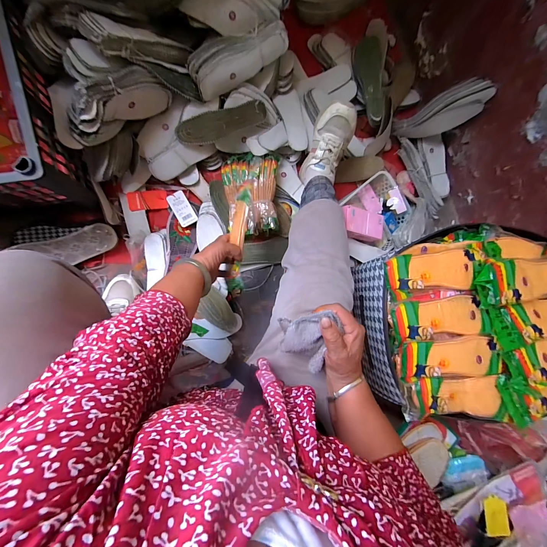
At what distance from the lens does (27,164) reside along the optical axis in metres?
0.411

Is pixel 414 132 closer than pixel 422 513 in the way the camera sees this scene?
No

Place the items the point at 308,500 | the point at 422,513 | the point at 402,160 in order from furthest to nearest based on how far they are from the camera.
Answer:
1. the point at 402,160
2. the point at 422,513
3. the point at 308,500

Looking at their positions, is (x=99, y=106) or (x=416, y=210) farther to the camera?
(x=416, y=210)

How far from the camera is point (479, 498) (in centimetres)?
47.4

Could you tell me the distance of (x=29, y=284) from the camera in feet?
0.970

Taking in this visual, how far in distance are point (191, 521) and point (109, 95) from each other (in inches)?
25.67

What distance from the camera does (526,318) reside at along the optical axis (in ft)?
1.626

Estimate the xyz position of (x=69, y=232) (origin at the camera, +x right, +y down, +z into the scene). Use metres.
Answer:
(-0.487, -0.097, 0.645)

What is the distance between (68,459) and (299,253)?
0.414 meters

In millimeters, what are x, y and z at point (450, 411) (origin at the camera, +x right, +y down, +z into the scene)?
(312, 244, 477)

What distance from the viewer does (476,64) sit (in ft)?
2.267

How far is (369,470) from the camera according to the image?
24.5 cm

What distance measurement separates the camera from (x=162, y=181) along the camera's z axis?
0.710m

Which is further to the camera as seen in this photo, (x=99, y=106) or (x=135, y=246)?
(x=135, y=246)

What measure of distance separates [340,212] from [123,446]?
0.541m

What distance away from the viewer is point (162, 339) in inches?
12.66

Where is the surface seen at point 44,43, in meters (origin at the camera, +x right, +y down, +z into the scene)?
(-0.400, -0.402, 0.473)

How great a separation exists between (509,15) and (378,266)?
64.7 cm

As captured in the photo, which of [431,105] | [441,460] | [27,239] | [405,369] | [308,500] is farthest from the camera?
[431,105]

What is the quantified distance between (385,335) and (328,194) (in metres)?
0.327

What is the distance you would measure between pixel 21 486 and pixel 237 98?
75.1cm

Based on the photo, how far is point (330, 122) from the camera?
601 millimetres
